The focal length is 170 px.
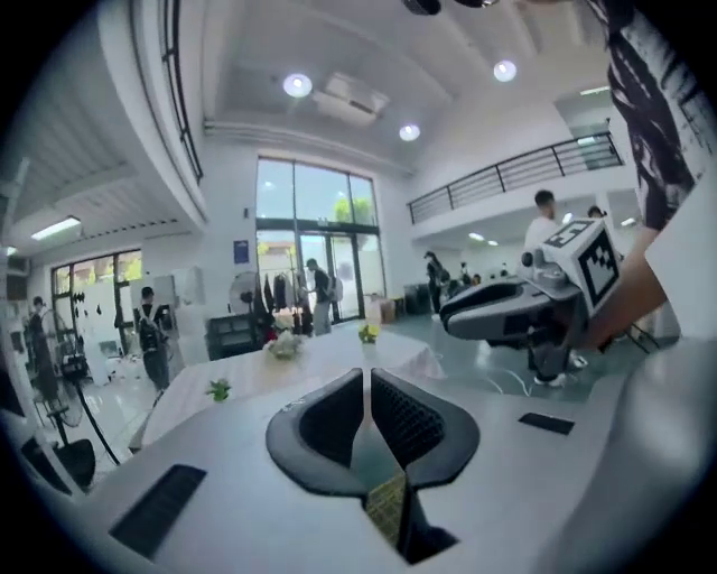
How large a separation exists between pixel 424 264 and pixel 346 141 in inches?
190.42

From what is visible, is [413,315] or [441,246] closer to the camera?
[413,315]

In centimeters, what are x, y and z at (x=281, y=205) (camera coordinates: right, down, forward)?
(-205.2, -199.9, 377.8)

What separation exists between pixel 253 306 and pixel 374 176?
5298 mm

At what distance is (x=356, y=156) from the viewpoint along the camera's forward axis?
453.9 centimetres

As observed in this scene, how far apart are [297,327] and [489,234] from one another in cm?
638.7

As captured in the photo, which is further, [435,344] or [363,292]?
[363,292]

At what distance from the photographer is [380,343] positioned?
3.159 ft

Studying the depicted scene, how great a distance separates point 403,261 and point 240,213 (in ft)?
15.978

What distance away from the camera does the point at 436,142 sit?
442.3cm

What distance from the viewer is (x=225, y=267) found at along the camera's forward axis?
287.3 cm

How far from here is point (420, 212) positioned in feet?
18.190

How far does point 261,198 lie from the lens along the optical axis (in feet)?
11.398

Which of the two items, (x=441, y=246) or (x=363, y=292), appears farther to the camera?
(x=441, y=246)

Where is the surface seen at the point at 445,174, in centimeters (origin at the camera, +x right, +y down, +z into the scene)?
(254.3, -349.3, 447.8)

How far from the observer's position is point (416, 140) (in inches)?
181.80

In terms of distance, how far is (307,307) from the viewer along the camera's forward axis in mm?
3580

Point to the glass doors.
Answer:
[345, 288]
